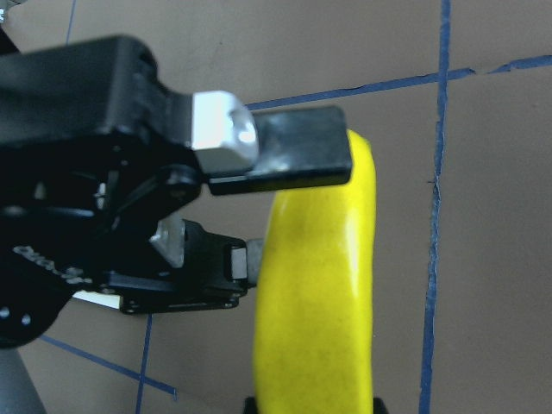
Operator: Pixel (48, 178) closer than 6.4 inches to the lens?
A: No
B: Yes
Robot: B
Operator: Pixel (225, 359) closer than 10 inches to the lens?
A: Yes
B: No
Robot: B
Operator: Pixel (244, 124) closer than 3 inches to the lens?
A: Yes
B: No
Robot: B
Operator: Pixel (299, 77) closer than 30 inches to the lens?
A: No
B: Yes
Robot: B
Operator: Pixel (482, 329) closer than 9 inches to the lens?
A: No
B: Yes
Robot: A
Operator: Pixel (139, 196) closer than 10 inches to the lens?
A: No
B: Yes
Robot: B
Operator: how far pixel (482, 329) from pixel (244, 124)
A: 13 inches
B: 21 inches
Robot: A
